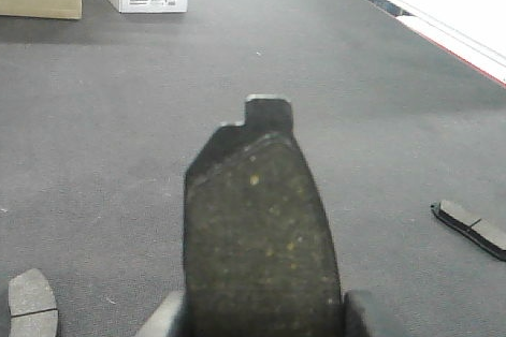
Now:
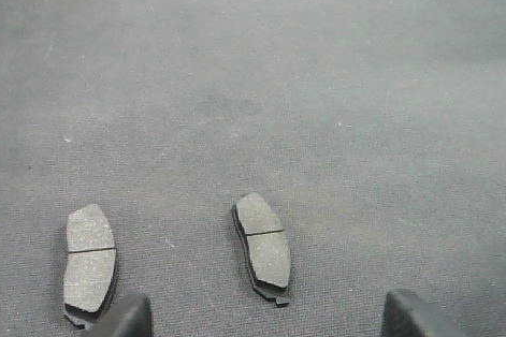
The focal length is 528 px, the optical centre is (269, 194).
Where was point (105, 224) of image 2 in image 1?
[46, 287]
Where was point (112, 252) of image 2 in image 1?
[54, 313]
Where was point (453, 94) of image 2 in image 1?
[362, 147]
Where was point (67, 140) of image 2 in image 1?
[3, 209]
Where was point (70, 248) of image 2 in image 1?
[13, 312]
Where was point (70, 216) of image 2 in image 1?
[11, 282]
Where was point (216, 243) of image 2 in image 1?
[154, 296]
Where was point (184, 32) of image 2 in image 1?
[113, 102]
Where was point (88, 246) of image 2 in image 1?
[31, 309]
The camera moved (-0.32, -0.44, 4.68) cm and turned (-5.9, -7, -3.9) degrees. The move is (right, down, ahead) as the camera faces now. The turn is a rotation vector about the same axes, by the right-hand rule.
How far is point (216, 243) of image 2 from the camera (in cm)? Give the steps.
Same point in image 1: (154, 296)
Lens distortion: small
Corrected for the turn = (154, 296) rotated by (5.9, 7, 3.9) degrees = (217, 233)
Parallax in y = 233 − 243 = -10 px
Pixels from centre = 233 − 194 = 39 px
Depth = (focal length × move down − pixels from centre × move ahead) / parallax = (528 × (-0.44) − 39 × 4.68) / (-10) = (-232.32 − 182.52) / (-10) = -414.84 / (-10) = 41.5 cm
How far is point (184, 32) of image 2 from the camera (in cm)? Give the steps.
Same point in image 1: (113, 102)
Lens distortion: small
Corrected for the turn = (113, 102) rotated by (5.9, 7, 3.9) degrees = (186, 40)
Parallax in y = 40 − 32 = 8 px, too small to triangulate
Estimated depth ≈ 68.3 cm
